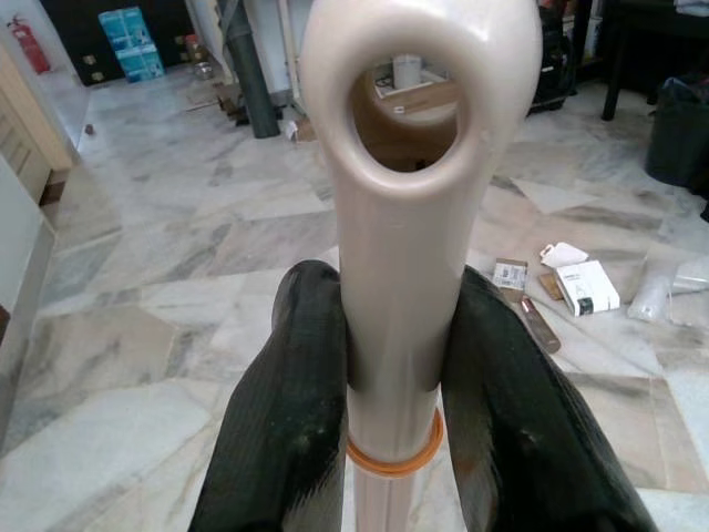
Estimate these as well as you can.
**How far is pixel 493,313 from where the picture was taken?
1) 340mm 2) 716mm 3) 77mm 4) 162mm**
3

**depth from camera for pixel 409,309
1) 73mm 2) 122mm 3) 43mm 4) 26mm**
1

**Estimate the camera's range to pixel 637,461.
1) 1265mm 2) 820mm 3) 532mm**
2

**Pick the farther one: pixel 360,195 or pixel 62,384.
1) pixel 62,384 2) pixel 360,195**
1

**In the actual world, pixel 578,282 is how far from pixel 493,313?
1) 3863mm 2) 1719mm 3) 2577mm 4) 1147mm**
4

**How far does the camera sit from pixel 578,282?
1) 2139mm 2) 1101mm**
2

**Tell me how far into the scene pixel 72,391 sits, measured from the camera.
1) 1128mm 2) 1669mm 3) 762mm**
1

